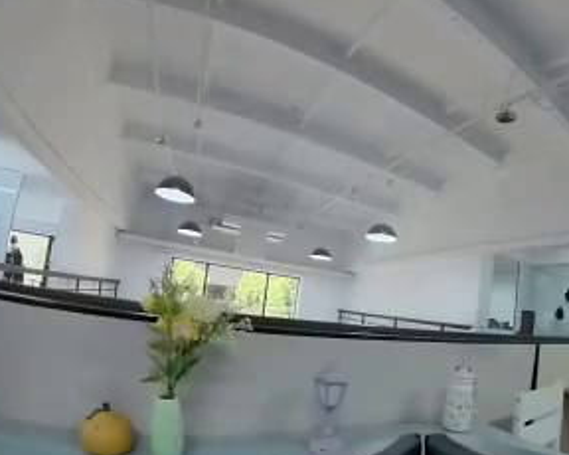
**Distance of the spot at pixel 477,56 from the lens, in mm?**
It's 2461 mm away.

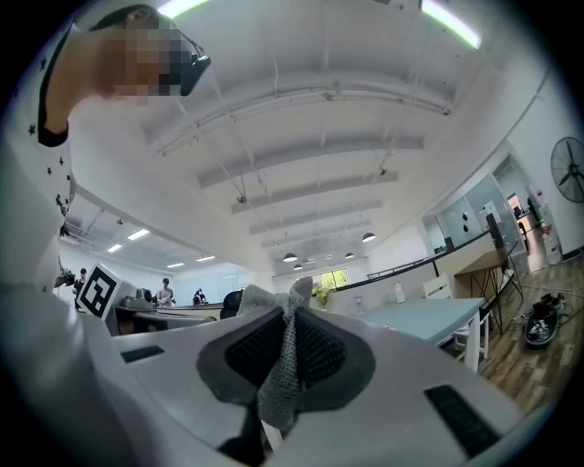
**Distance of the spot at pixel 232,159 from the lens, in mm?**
It's 2365 mm away.

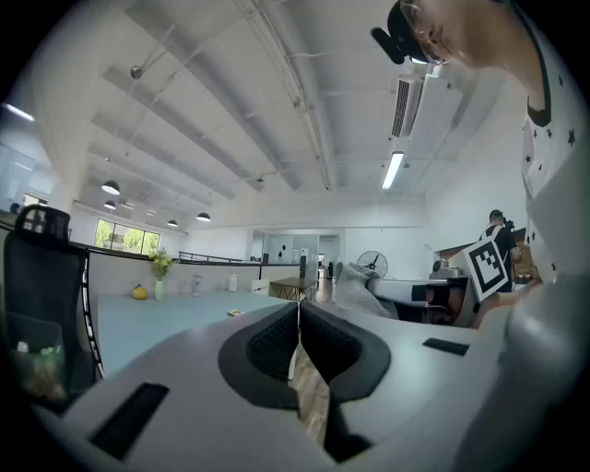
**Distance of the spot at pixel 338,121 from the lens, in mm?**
It's 2052 mm away.

